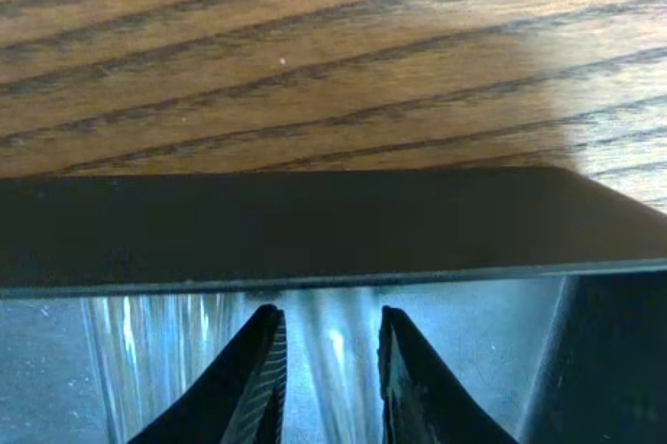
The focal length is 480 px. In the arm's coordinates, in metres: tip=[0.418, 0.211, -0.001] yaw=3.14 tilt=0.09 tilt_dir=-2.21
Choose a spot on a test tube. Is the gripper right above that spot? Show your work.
Test tube: pixel (336, 363)
Going straight down, the gripper lands at: (330, 308)
Error right in the image ≈ 0.002 m
Error up in the image ≈ -0.017 m
Image right, in the arm's axes = (cos(yaw), sin(yaw)) = (cos(3.14), sin(3.14)) = (-1.000, 0.002)
Image up, in the arm's axes = (-sin(yaw), cos(yaw)) = (-0.002, -1.000)
Move = error right × image right + error up × image up = 0.002 × (-1.000, 0.002) + (-0.017) × (-0.002, -1.000) = (-0.002, 0.017) m
New position = tip + move = (0.418, 0.211) + (-0.002, 0.017) = (0.416, 0.228) m
Length of the move = √((-0.002)² + 0.017²) = 0.017 m
Lined up (within 0.02 m)? 0.017 < 0.02, so yes
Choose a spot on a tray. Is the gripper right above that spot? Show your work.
Tray: pixel (306, 233)
Going straight down, the gripper lands at: (330, 308)
Error right in the image ≈ -0.005 m
Error up in the image ≈ 0.035 m
Image right, in the arm's axes = (cos(yaw), sin(yaw)) = (cos(3.14), sin(3.14)) = (-1.000, 0.002)
Image up, in the arm's axes = (-sin(yaw), cos(yaw)) = (-0.002, -1.000)
Move = error right × image right + error up × image up = -0.005 × (-1.000, 0.002) + 0.035 × (-0.002, -1.000) = (0.005, -0.035) m
New position = tip + move = (0.418, 0.211) + (0.005, -0.035) = (0.423, 0.176) m
Length of the move = √(0.005² + (-0.035)²) = 0.035 m
Lined up (within 0.02 m)? 0.035 ≥ 0.02, so no
